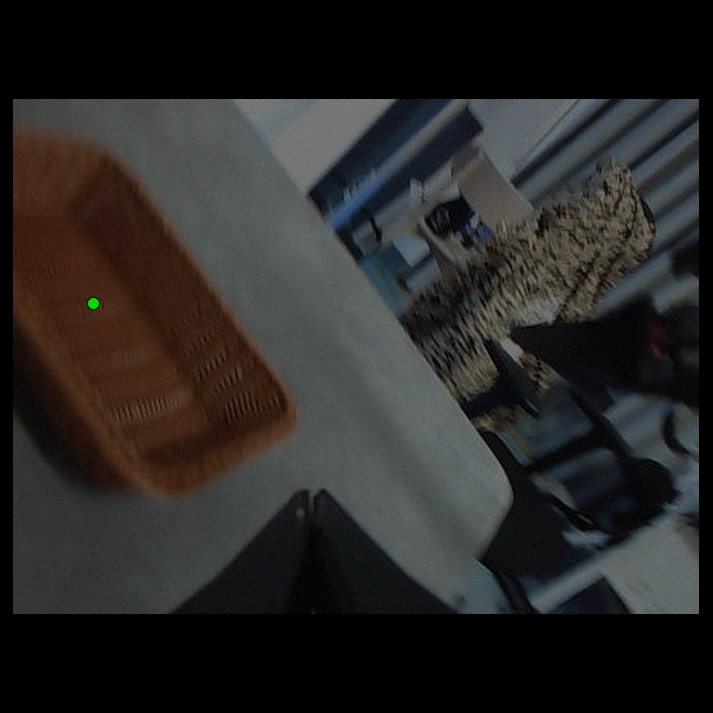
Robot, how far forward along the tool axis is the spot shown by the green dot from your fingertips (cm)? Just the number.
40.1

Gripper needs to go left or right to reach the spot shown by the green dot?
left

